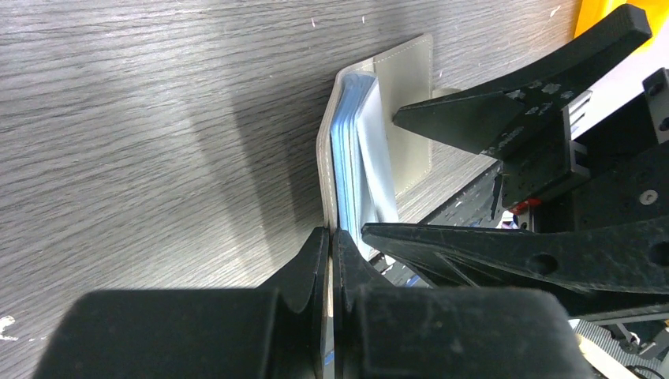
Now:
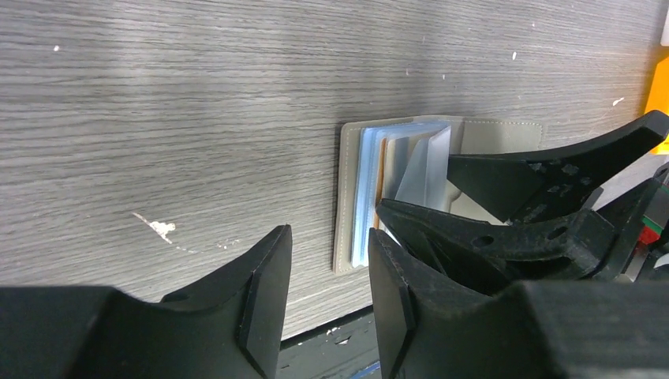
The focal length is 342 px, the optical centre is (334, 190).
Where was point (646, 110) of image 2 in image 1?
[584, 13]
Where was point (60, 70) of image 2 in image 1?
out of view
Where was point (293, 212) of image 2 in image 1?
[196, 239]
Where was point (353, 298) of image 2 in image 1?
hidden
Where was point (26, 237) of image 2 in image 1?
out of view
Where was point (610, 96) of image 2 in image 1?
[547, 7]
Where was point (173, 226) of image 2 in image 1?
[9, 318]
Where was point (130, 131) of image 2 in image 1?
out of view
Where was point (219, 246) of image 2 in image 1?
hidden
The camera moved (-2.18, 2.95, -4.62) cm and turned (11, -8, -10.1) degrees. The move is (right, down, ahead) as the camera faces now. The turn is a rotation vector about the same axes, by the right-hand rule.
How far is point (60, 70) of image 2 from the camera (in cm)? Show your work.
Match in image 1: out of view, so can't triangulate
Depth ~ 12.5 cm
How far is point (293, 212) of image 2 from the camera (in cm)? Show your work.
Match in image 1: (196, 239)
Lens distortion: small
With the camera's turn undone = (196, 239) rotated by (-11, 8, 10.1) degrees = (233, 283)
Disparity in y = 283 - 212 = 71 px
Pixels from centre = 283 - 190 = 93 px
Depth = (focal length * move down - pixels from centre * move ahead) / disparity = (342 * 2.95 - 93 * (-4.62)) / 71 = (1008.9 - (-429.66)) / 71 = 1438.56 / 71 = 20.3 cm
